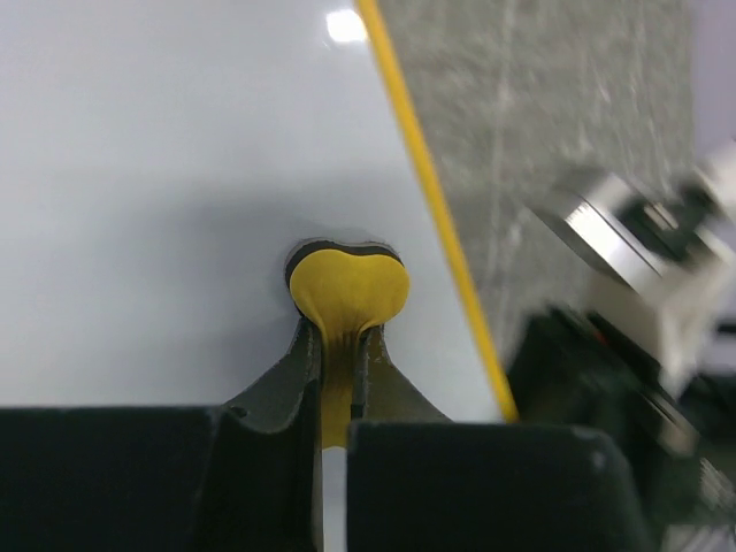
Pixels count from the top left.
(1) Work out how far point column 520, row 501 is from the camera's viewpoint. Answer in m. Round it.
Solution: Roughly 0.03 m.
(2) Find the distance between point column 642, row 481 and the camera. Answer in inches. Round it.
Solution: Roughly 5 in.
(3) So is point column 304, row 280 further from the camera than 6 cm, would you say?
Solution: Yes.
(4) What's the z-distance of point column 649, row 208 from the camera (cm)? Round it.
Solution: Roughly 14 cm.
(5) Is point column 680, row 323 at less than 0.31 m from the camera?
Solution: Yes.
